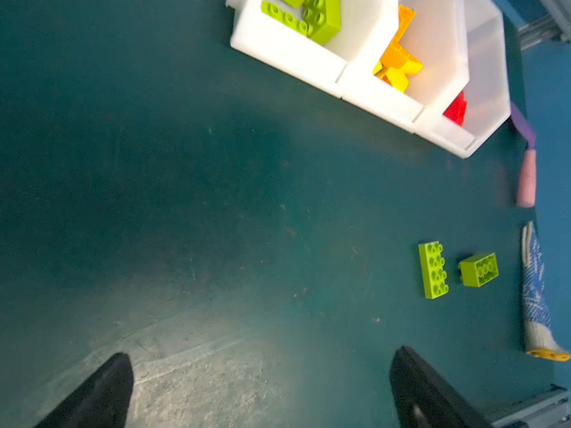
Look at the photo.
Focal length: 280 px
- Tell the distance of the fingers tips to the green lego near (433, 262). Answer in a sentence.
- Measured from the fingertips, the green lego near (433, 262) is 0.334 metres away.
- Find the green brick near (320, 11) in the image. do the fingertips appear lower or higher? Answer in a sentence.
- The fingertips are lower in the image.
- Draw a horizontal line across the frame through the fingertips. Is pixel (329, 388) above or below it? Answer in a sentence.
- Pixel (329, 388) appears below the fingertips in the frame.
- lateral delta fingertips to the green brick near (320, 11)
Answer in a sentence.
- The lateral move that lines the hand up with the green brick near (320, 11) is 0.064 metres to the right.
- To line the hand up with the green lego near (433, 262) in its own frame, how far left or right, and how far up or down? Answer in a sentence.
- In gripper coordinates, pointing the fingers straight at the green lego near (433, 262) calls for a shift of 0.220 metres to the right and 0.132 metres down.
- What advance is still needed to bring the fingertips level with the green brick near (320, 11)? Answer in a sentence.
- Ignoring sideways offset, the green brick near (320, 11) is ahead of the fingertips along the gripper's axis by 0.254 metres.
